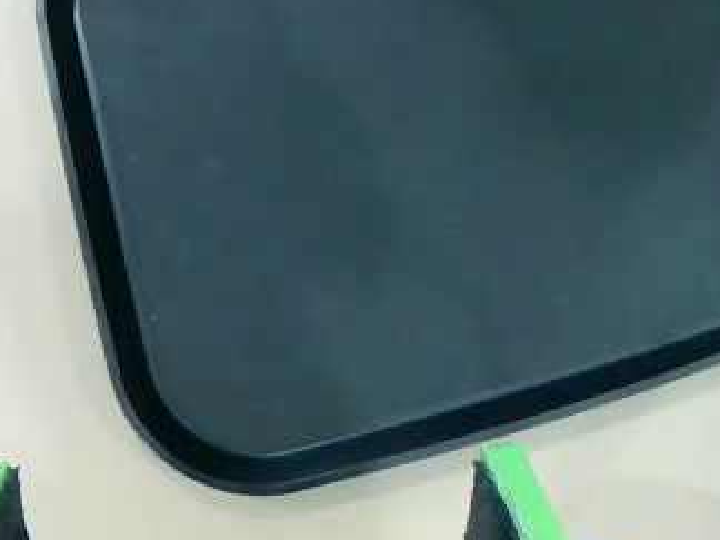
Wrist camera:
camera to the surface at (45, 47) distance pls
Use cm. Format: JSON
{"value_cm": 30.5}
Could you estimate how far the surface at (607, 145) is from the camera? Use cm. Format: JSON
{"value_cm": 34.1}
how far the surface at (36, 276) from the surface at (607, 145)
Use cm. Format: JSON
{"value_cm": 25.0}
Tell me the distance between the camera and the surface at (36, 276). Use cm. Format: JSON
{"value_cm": 31.0}
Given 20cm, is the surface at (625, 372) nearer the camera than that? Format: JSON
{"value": false}
